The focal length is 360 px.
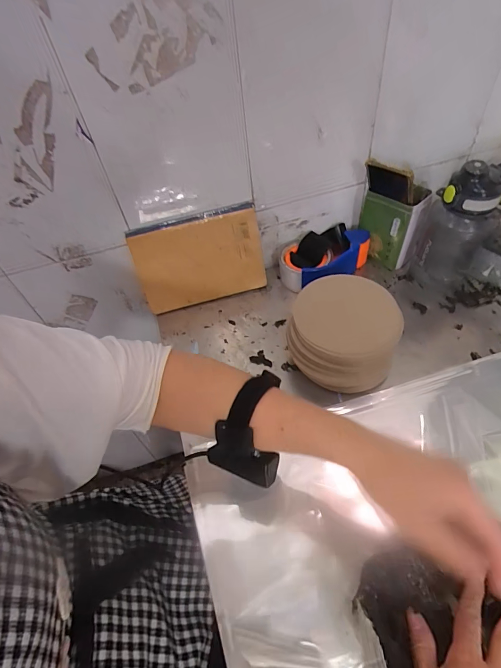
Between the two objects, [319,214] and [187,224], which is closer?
[187,224]

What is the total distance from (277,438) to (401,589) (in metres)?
0.167

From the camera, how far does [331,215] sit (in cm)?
65.3

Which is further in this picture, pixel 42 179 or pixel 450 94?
pixel 450 94

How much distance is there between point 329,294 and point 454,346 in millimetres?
225

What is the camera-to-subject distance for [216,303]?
2.131ft

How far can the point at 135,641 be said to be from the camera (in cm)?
34.2

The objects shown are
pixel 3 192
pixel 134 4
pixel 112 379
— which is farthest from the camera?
pixel 3 192

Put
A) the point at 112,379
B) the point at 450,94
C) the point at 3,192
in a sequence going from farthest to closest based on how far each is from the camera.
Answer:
the point at 450,94, the point at 3,192, the point at 112,379

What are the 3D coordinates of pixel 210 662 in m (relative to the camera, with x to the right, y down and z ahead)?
(-0.045, 0.362, 0.400)

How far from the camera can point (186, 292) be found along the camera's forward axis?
0.631 m

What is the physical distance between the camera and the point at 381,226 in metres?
0.669

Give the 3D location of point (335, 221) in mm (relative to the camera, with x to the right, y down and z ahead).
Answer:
(155, -205, 663)

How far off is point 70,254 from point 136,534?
0.416 metres

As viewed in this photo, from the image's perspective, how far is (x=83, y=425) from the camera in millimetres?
294

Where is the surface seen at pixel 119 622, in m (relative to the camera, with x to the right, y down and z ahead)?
(-0.124, 0.274, 0.344)

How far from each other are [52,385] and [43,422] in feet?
0.098

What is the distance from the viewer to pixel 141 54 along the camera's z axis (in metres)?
0.415

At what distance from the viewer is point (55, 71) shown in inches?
15.81

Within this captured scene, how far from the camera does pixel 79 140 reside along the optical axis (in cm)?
46.0

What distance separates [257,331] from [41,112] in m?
0.405

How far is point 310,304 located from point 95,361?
11.79 inches
